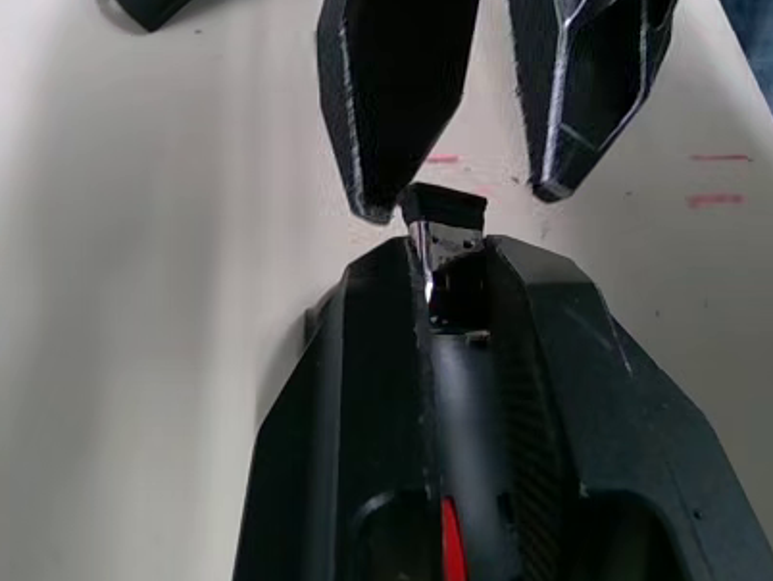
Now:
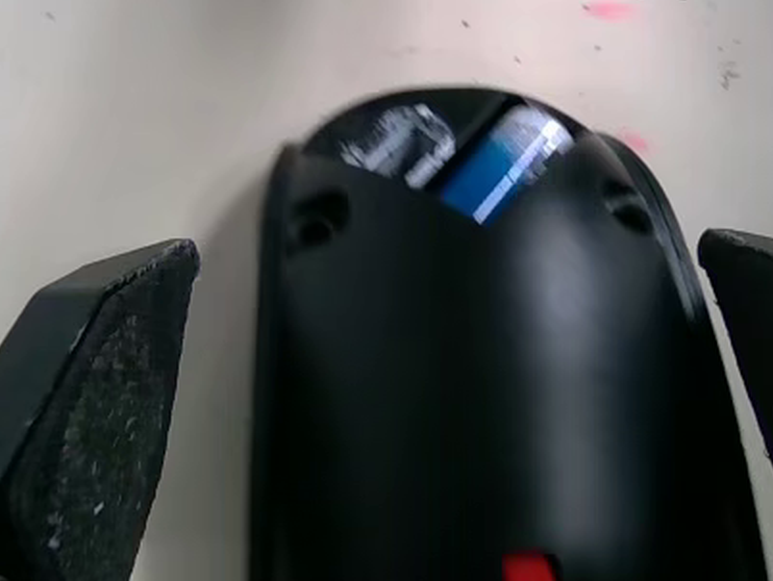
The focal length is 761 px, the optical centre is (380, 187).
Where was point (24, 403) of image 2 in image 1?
on the gripper
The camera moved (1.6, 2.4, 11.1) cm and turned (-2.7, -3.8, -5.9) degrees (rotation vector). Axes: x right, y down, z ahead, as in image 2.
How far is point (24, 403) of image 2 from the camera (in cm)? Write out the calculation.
Match in image 1: it moves with the camera, so can't triangulate
Depth by eye ≈ 6.1 cm
